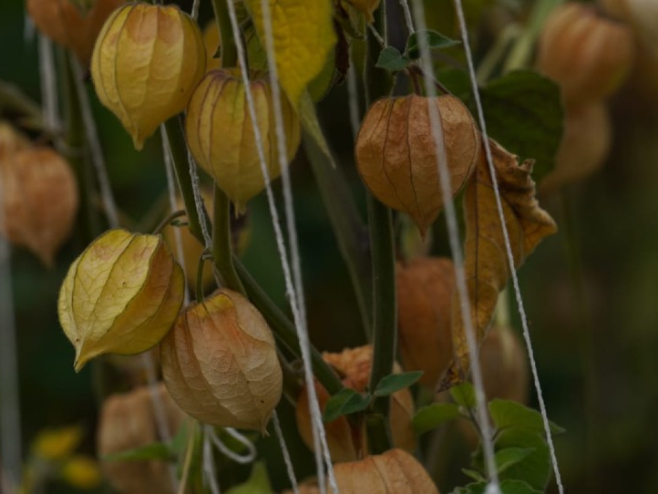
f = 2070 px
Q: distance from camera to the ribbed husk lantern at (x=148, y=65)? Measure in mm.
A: 612
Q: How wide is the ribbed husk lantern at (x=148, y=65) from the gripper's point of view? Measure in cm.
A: 3.3
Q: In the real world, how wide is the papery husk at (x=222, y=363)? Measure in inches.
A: 1.4
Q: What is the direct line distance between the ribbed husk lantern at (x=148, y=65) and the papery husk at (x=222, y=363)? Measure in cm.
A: 9.3
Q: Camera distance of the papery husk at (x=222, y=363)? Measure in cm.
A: 62.6
